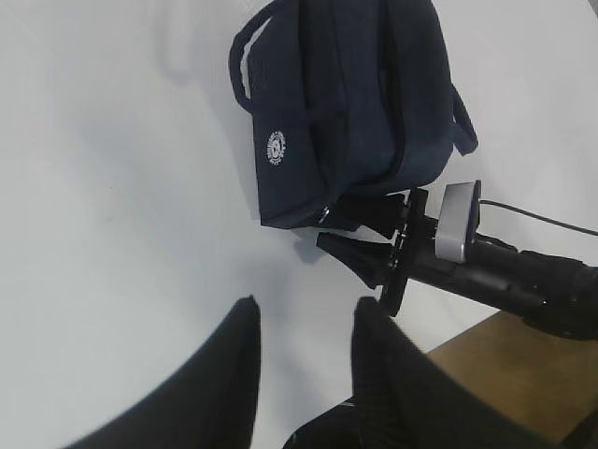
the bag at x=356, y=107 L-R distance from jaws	3.5 cm to the right
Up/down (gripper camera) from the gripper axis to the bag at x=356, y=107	Up
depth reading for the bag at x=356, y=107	30.6 cm
